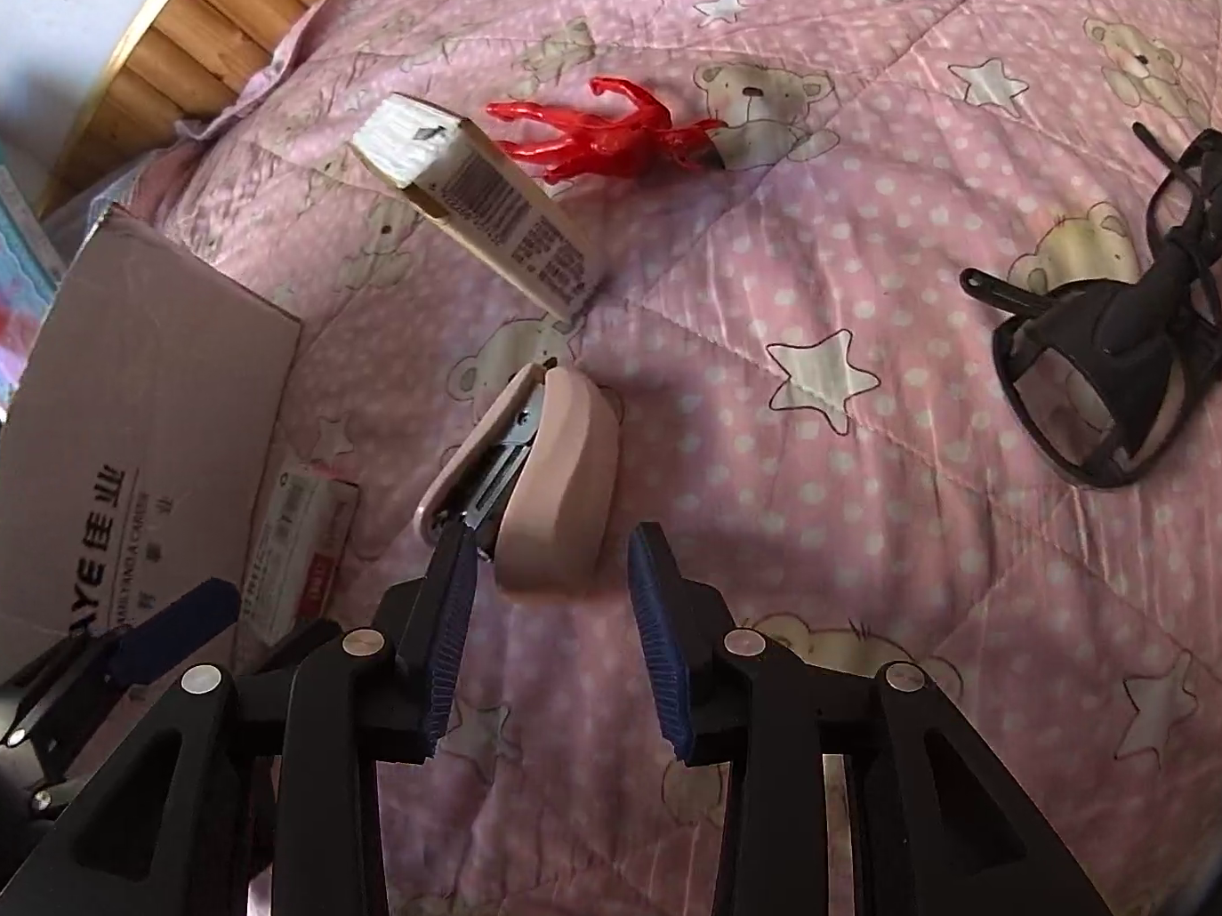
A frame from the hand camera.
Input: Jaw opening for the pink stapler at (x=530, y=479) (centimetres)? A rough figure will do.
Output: Something like 4 centimetres.
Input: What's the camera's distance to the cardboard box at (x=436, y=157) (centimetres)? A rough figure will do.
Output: It's 11 centimetres away.
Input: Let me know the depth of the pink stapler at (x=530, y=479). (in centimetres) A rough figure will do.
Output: 13 centimetres.
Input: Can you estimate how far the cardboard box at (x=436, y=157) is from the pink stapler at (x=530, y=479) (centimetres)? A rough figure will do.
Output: My estimate is 8 centimetres.
